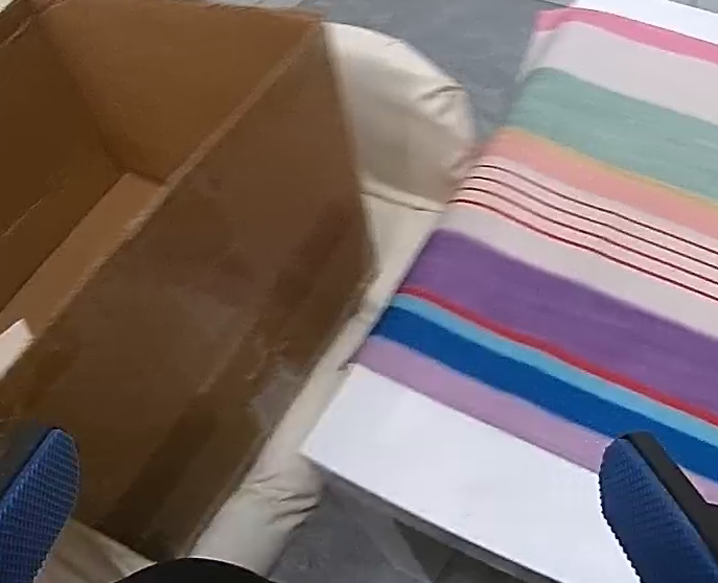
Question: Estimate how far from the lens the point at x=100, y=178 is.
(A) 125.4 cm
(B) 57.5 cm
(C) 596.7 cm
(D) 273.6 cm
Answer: (B) 57.5 cm

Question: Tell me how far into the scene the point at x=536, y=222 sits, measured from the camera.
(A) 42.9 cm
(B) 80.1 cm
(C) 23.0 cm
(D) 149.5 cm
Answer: (A) 42.9 cm

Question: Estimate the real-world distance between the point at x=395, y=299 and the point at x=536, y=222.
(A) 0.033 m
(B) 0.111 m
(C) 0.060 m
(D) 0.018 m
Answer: (B) 0.111 m

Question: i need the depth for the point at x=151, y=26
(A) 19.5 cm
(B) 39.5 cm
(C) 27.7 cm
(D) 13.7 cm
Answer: (B) 39.5 cm

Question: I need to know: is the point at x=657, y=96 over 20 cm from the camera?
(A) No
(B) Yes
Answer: (B) Yes

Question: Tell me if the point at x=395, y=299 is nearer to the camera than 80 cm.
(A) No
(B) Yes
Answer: (B) Yes

